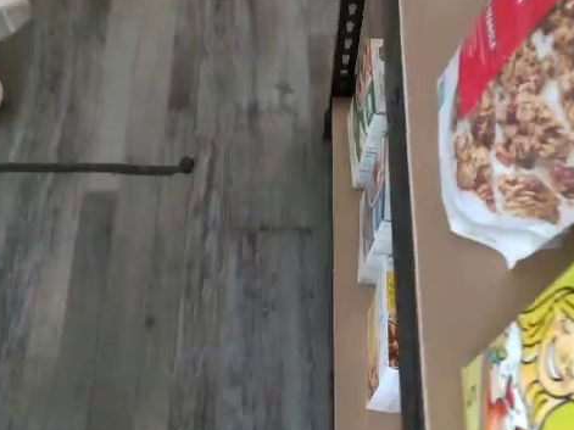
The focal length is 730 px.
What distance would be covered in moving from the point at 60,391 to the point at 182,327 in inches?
7.40

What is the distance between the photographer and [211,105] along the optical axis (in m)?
1.29

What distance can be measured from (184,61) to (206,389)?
603mm

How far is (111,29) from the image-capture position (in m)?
1.38

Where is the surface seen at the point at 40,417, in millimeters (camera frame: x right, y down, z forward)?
(-340, 280, 1041)

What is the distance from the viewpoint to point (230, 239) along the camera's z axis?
3.828 feet

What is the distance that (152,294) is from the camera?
3.685 feet

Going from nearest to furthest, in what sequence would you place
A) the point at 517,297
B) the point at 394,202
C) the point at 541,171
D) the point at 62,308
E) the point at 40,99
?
the point at 541,171
the point at 517,297
the point at 394,202
the point at 62,308
the point at 40,99

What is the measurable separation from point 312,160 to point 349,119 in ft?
0.42

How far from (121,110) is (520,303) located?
104.5 cm

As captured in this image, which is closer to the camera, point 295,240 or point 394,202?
point 394,202

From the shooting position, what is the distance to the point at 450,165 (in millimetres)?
356

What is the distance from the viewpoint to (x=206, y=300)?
44.02 inches

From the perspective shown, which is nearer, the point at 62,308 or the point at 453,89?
the point at 453,89

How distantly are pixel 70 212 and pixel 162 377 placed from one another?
318 millimetres

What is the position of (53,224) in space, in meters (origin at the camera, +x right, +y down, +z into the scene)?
(-0.371, 0.015, 1.183)

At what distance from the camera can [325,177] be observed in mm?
1223

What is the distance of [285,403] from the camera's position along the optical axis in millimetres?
1045

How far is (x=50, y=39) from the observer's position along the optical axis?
136.8cm

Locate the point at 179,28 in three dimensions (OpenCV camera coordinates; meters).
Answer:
(-0.200, -0.348, 1.379)

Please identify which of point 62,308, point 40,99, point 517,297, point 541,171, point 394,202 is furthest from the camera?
point 40,99

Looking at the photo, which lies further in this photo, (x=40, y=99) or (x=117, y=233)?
(x=40, y=99)

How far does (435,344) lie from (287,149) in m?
0.93
